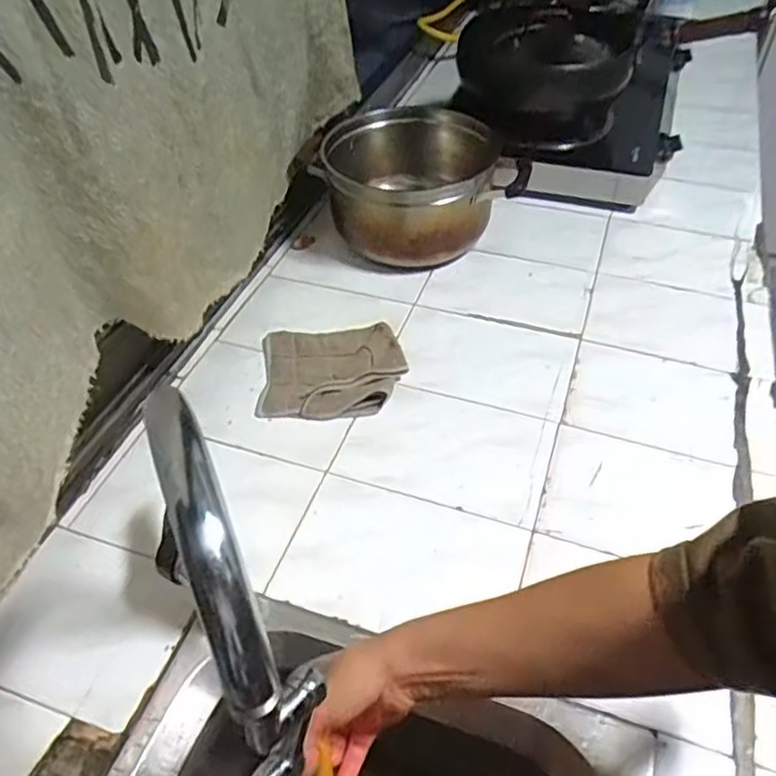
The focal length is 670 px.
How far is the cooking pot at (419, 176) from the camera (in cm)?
95.9
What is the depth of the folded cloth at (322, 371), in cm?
79.9
